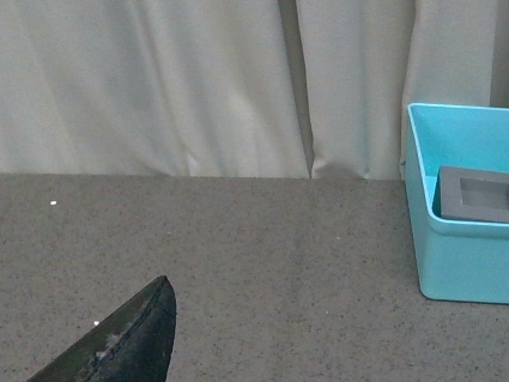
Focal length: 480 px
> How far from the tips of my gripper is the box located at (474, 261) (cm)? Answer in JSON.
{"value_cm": 34.1}
